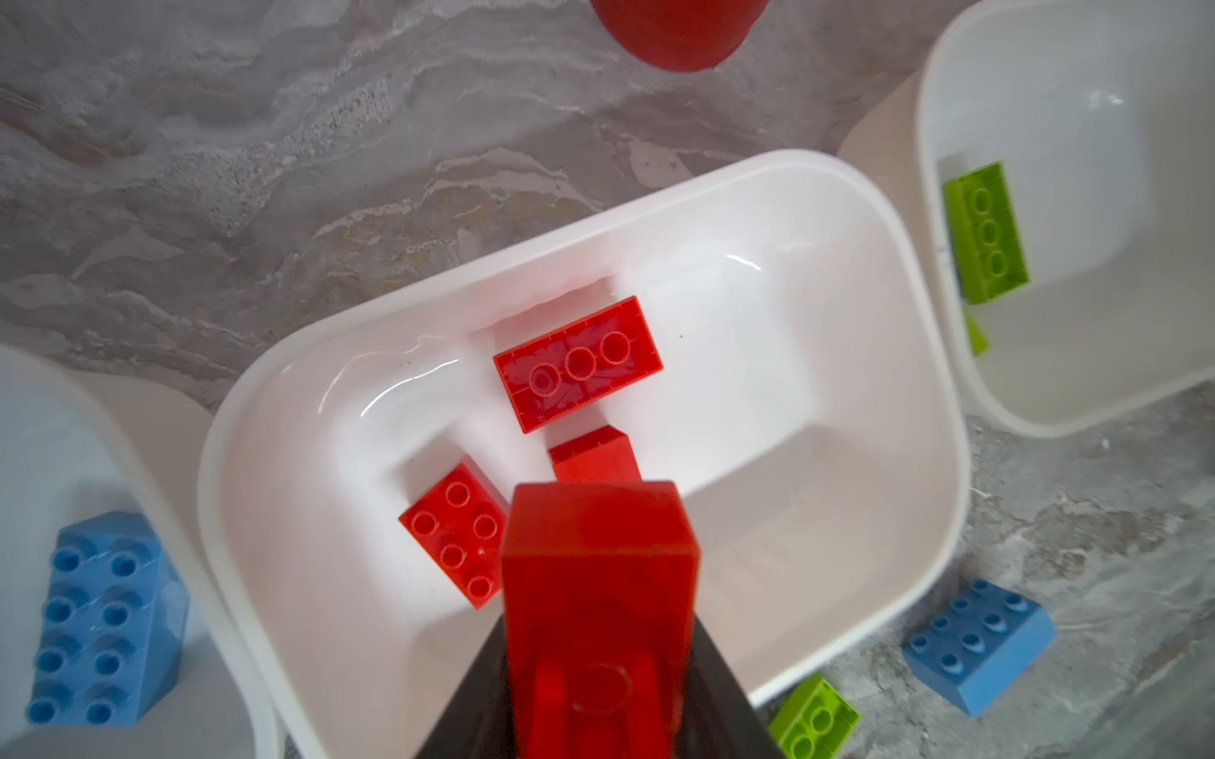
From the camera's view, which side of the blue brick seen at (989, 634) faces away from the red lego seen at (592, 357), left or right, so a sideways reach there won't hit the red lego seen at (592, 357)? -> right
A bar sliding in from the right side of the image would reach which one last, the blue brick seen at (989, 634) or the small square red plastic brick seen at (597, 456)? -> the small square red plastic brick
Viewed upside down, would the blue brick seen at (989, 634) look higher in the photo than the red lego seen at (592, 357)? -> yes
